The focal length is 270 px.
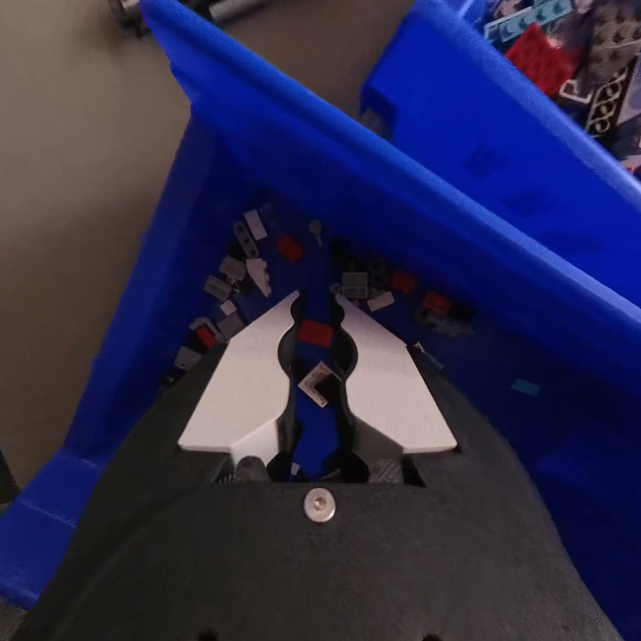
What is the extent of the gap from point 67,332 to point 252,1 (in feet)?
0.768

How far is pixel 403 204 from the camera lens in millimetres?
79

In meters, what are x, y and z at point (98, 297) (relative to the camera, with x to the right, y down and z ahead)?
(-0.154, -0.016, 0.187)

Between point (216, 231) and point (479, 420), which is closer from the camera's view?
point (479, 420)

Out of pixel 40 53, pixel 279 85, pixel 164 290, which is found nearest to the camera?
pixel 279 85

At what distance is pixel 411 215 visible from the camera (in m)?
0.083

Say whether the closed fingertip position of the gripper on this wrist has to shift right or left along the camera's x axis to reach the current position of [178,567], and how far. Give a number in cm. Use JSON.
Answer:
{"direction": "left", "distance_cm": 2.1}

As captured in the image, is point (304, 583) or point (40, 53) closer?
point (304, 583)

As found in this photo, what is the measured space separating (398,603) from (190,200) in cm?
14.3

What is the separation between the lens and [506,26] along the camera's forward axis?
0.429 feet

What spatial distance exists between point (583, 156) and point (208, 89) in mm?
104

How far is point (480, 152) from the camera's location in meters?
0.089

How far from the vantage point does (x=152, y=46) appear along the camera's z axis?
151 mm

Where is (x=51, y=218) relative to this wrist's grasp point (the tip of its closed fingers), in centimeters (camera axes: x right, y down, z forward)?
(-17.5, -5.2, 2.4)

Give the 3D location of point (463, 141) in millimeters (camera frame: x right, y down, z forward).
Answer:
(48, -60, 90)

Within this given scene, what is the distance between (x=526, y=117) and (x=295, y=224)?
0.120 metres

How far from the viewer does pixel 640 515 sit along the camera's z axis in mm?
138

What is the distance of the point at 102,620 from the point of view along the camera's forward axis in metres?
0.038

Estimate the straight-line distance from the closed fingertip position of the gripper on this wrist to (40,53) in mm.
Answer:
212

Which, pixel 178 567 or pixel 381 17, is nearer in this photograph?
pixel 178 567

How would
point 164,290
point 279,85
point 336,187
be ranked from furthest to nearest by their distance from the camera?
point 164,290 → point 336,187 → point 279,85

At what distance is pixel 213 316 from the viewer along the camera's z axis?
181mm

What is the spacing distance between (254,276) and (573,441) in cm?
23.5

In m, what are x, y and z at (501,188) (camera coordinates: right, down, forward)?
(0.067, -0.049, 0.100)

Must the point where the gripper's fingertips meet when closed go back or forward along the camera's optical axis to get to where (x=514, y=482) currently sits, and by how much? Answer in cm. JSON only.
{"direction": "back", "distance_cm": 9.4}

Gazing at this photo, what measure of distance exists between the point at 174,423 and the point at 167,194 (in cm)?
10.1

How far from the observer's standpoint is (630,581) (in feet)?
0.429
